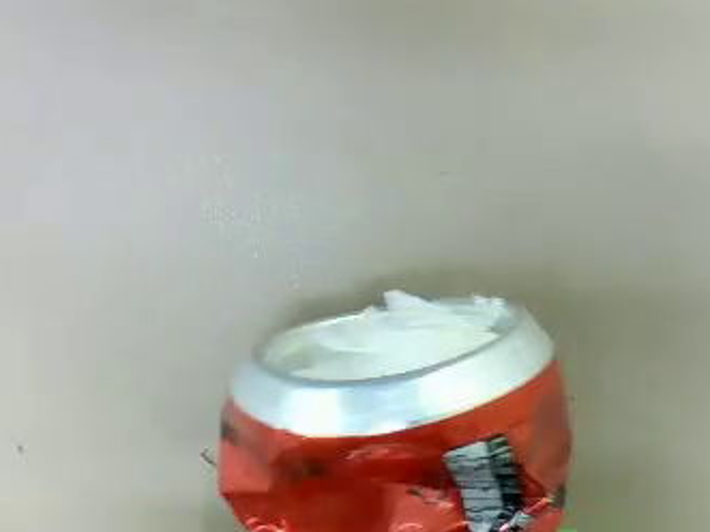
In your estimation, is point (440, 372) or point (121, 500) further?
point (121, 500)

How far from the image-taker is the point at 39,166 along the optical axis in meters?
0.15

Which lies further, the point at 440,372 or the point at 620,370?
the point at 620,370

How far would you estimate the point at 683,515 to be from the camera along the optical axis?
15.4cm

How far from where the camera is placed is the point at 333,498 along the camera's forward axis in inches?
4.34

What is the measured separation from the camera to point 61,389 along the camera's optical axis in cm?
15.5

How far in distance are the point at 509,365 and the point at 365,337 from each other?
2.2 cm

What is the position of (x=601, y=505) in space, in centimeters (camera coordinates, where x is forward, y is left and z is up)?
(15.4, -5.3, -5.0)

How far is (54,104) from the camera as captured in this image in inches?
5.68

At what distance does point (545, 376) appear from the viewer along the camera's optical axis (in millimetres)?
115

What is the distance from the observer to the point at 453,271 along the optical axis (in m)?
0.15

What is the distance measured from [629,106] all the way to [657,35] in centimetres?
1.5

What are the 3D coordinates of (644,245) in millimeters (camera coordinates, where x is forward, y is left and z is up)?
(144, -56, 5)

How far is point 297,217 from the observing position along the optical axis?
147 millimetres

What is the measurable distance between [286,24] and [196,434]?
0.08 metres

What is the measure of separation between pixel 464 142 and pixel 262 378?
0.06 m

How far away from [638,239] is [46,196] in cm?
11.7

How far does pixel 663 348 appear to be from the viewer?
148 millimetres

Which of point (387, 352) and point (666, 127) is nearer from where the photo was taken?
point (387, 352)

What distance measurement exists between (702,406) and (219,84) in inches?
4.60

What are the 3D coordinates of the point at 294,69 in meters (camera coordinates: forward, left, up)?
(0.142, 0.011, 0.037)
